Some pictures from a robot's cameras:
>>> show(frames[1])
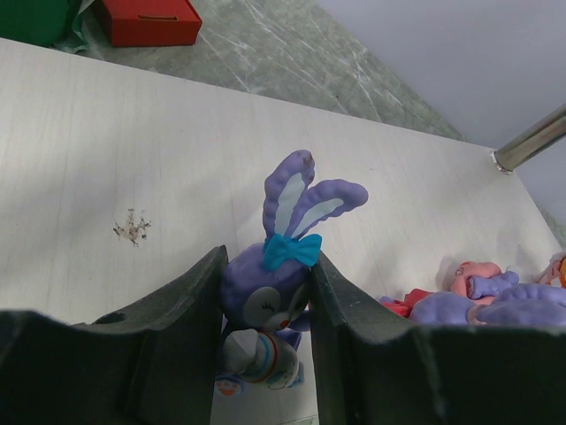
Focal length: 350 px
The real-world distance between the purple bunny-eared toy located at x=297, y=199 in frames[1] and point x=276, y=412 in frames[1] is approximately 95 mm.
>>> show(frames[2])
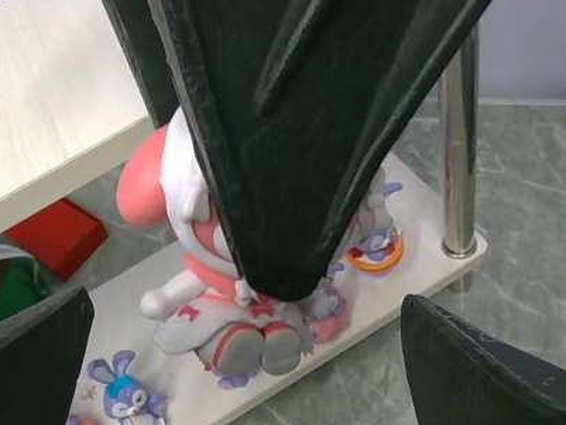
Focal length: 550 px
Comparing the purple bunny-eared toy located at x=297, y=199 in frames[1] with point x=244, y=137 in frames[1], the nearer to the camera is the purple bunny-eared toy located at x=297, y=199 in frames[1].
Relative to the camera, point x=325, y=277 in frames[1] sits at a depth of 107 mm.
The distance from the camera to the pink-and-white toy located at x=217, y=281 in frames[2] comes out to 110 mm.
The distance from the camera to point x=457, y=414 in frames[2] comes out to 105 mm.
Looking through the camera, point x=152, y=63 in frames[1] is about 303 mm away.
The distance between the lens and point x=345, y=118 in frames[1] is 275 mm.
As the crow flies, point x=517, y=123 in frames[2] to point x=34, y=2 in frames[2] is 520 mm.
